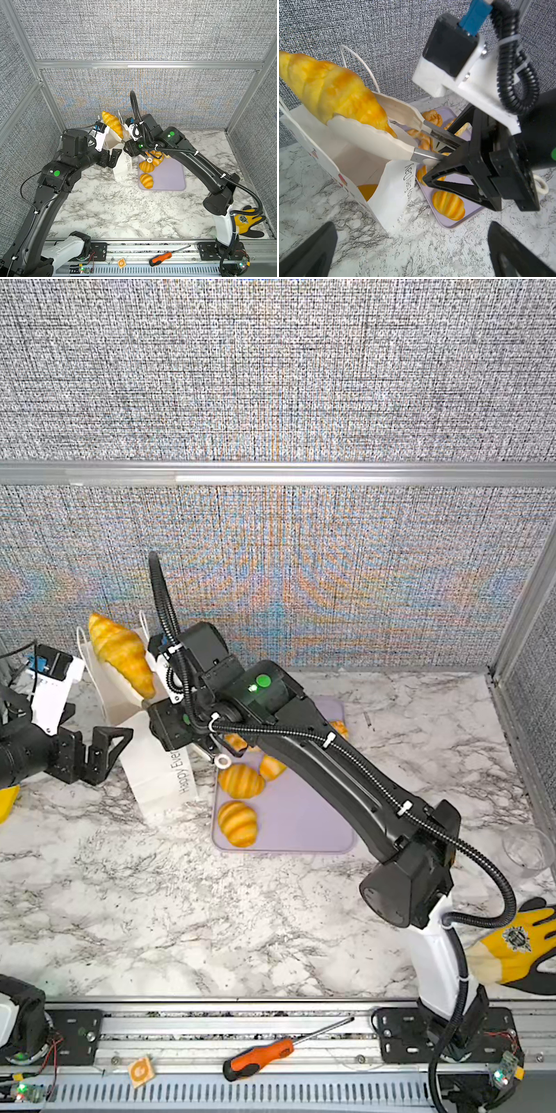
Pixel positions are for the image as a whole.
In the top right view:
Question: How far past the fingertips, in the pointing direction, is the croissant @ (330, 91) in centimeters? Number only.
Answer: 8.7

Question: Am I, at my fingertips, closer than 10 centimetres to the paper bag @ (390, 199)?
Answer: No

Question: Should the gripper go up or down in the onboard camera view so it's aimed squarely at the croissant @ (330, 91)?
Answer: up

